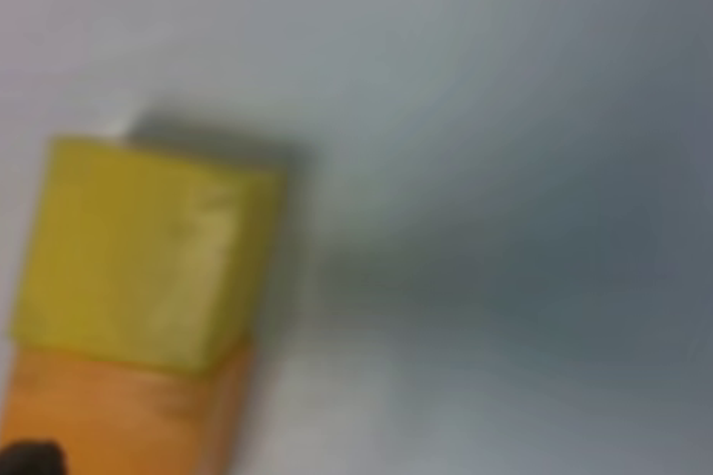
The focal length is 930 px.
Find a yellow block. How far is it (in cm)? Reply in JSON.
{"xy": [148, 254], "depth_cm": 17.4}
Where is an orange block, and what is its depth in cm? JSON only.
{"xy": [145, 437], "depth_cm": 17.4}
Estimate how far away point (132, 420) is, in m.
0.173
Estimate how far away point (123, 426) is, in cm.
17.4
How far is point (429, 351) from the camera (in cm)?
21.5
